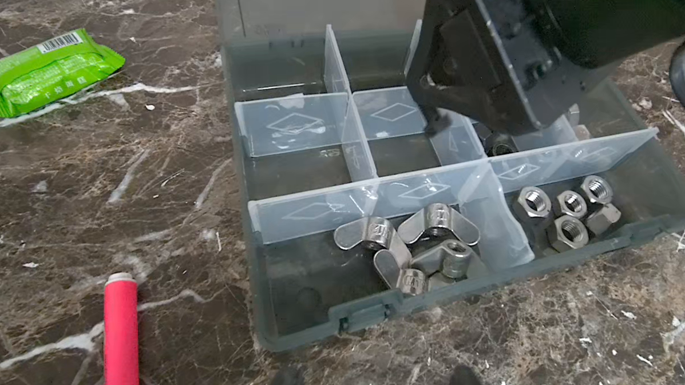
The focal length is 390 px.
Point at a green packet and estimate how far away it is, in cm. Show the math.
Pixel: (40, 74)
Edge pixels: (43, 42), (62, 97)
Apparent size = √((62 - 43)² + (97 - 42)²) = 58 px
True size ≈ 4.0 cm
Depth = focal length · true size / apparent size = 390 · 4.0 / 58 = 26.9 cm
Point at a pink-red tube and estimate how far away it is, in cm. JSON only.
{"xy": [121, 291], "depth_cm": 21.4}
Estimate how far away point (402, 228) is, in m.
0.27
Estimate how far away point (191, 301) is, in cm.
23.0
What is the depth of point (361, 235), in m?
0.25
